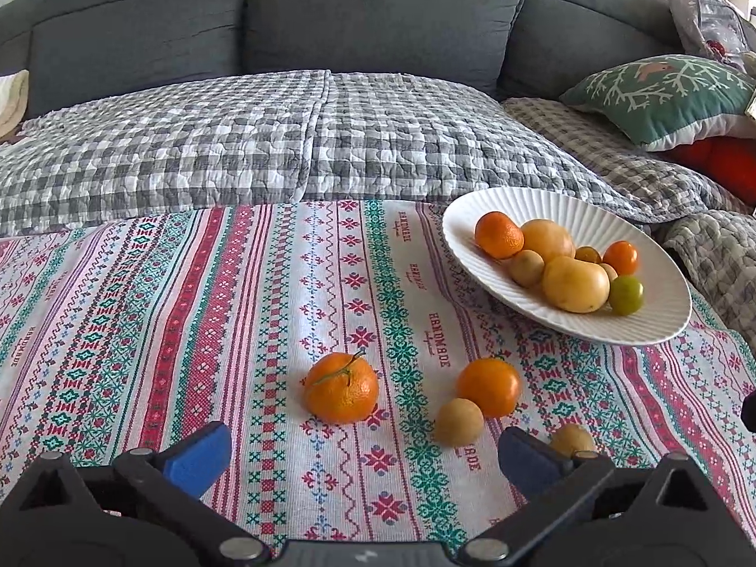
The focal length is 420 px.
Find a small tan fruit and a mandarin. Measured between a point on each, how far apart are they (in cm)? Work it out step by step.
Small tan fruit: at (459, 419), depth ≈ 20.4 cm
Mandarin: at (341, 384), depth ≈ 20.4 cm
Offset across the image ≈ 6.2 cm
Depth offset = 20.4 − 20.4 = 0.0 cm
Distance = √(offset across the image² + depth offset²) = √(6.2² + 0.0²) = 6.2 cm
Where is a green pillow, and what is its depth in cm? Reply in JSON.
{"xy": [667, 102], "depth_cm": 40.4}
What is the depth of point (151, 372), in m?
0.233
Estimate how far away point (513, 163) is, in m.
0.398
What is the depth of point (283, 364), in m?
0.240
